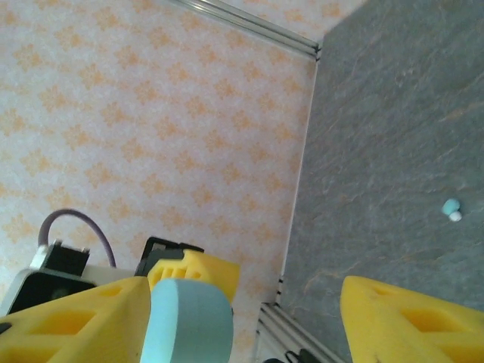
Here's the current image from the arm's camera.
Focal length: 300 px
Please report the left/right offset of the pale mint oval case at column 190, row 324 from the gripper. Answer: Around 0.019 meters to the left.
